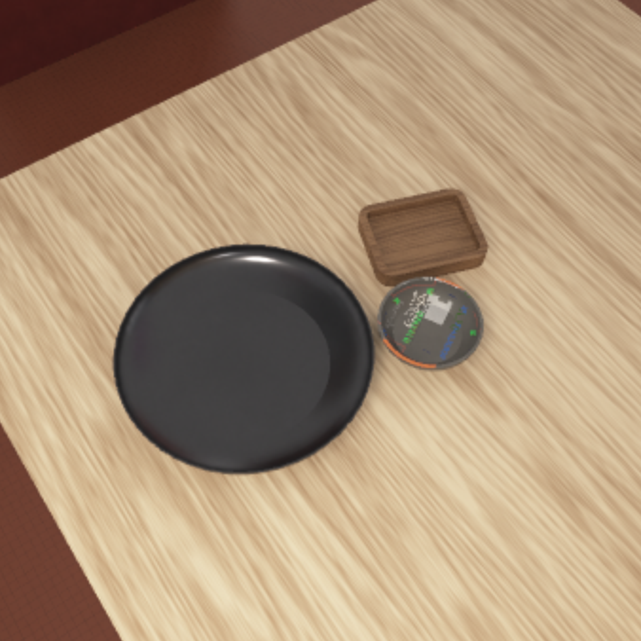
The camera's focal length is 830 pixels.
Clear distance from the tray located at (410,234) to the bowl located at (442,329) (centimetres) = 1.3
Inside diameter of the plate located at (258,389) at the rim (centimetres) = 20.0
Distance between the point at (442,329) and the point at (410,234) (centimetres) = 9.8
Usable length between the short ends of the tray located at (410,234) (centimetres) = 8.5
